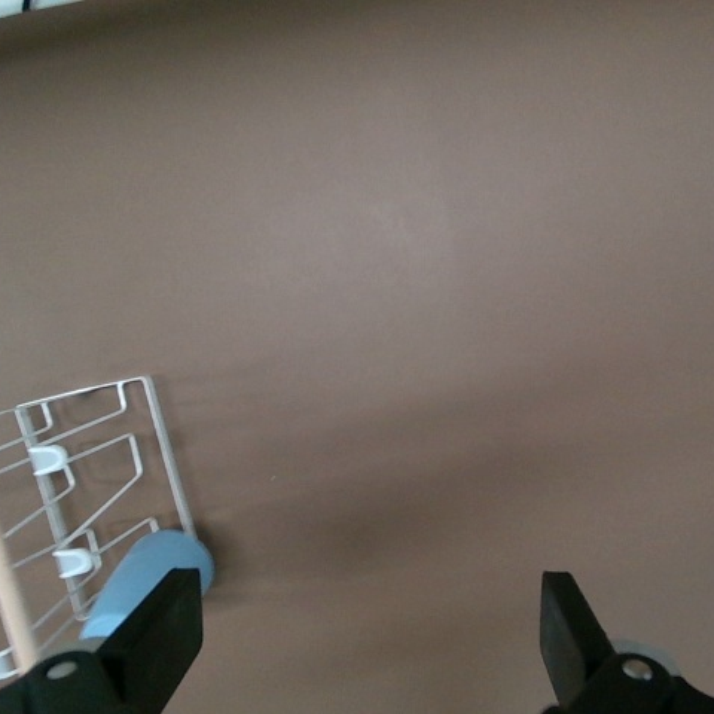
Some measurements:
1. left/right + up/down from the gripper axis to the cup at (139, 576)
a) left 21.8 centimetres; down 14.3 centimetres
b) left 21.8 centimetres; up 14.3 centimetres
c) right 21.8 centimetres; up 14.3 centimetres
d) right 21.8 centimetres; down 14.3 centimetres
a
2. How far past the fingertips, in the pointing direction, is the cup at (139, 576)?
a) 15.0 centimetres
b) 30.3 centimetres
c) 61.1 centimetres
b
